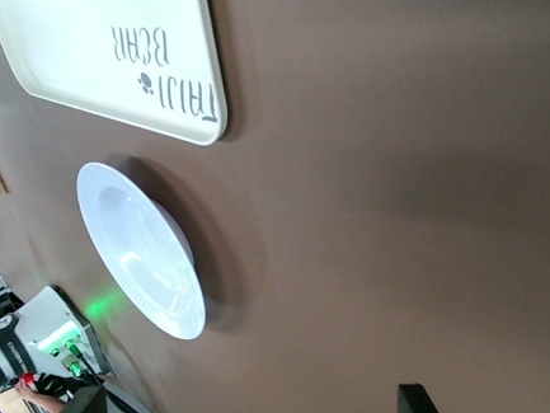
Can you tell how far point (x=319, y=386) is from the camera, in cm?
46.2 centimetres
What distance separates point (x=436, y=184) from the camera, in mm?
268 millimetres
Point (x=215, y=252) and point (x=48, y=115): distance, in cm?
30.6 centimetres
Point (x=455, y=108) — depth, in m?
0.241 metres
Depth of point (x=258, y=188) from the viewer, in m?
0.385 metres
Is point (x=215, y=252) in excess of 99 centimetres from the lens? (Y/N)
N
